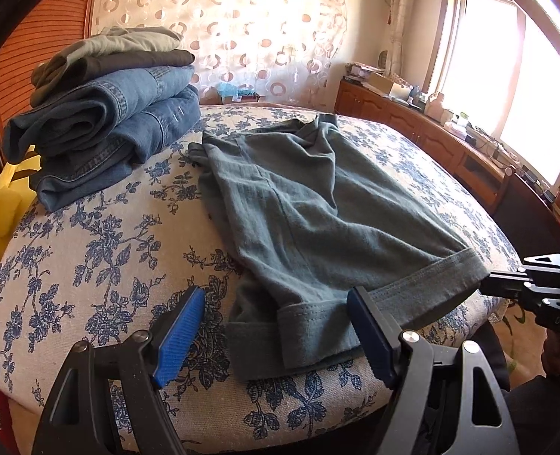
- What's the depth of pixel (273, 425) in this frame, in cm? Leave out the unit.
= 8.1
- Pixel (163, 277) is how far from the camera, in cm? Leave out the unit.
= 13.1
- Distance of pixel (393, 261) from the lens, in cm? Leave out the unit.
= 14.2
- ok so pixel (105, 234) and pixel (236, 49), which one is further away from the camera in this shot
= pixel (236, 49)
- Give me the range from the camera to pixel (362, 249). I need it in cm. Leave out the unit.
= 14.4
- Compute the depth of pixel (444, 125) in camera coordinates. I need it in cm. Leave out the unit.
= 118.6
